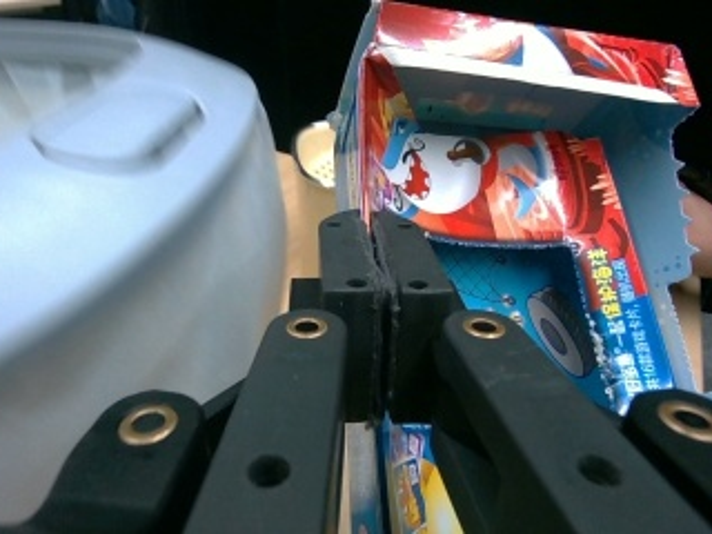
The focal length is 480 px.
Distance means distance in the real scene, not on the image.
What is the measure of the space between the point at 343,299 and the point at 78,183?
47mm

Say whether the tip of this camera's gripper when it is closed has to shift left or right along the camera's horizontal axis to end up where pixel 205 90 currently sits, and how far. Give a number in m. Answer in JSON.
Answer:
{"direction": "left", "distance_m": 0.037}

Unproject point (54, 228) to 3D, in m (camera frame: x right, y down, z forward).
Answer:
(-0.043, -0.006, 0.066)

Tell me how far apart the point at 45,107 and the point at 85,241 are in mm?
151

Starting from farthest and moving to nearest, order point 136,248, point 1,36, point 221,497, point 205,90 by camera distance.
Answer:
1. point 1,36
2. point 205,90
3. point 136,248
4. point 221,497

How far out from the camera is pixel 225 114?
110 mm

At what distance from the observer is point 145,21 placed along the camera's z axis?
1712 mm

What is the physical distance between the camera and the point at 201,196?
8.4cm

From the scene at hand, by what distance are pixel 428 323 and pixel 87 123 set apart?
0.074 m

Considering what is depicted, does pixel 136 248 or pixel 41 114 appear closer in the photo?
pixel 136 248

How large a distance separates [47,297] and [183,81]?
0.259 ft

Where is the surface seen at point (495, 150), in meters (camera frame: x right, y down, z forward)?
(0.055, -0.046, 0.194)

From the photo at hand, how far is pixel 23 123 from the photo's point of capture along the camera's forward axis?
183 mm

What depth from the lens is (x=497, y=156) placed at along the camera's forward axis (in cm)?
19.3

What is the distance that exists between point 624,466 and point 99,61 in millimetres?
190

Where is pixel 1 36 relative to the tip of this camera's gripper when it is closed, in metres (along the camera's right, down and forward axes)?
(-0.128, -0.079, 0.060)

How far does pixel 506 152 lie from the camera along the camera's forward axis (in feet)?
0.639

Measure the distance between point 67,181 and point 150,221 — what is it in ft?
0.050

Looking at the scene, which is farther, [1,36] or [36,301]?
[1,36]

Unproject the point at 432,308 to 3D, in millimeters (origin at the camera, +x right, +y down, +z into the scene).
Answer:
(13, 7, 85)

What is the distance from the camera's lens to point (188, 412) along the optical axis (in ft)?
0.197

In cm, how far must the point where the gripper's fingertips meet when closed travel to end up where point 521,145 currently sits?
11.9

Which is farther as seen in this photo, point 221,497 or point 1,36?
point 1,36

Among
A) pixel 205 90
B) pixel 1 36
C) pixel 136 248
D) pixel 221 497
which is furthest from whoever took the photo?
pixel 1 36

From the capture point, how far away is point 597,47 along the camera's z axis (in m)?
0.185

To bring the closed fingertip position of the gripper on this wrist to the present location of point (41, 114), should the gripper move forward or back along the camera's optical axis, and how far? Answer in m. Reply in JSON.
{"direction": "forward", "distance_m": 0.073}

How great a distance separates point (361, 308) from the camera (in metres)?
0.086
